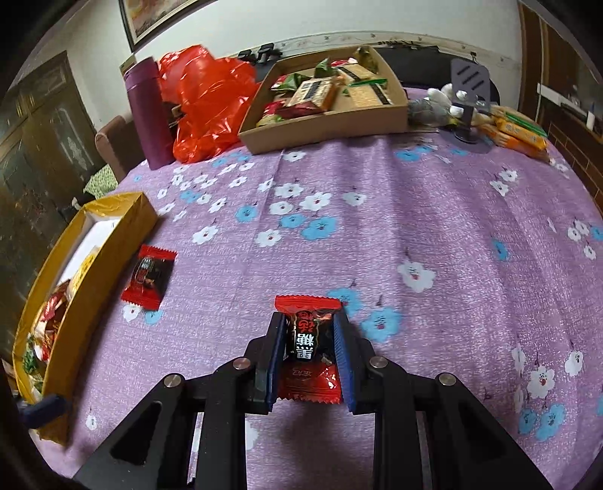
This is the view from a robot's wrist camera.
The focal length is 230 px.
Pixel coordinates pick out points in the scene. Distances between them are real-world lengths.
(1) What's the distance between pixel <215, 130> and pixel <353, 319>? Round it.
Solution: about 34 cm
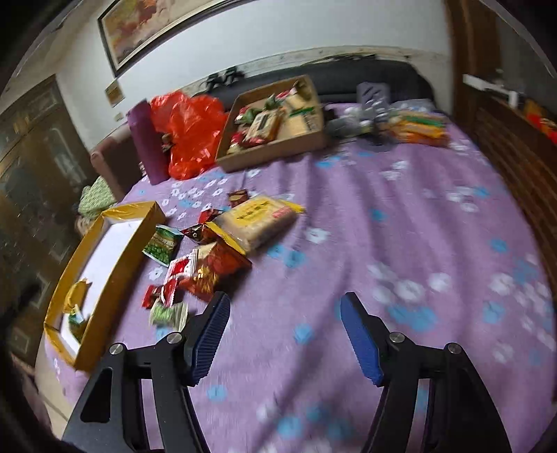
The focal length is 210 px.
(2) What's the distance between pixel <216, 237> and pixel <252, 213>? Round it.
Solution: about 6 cm
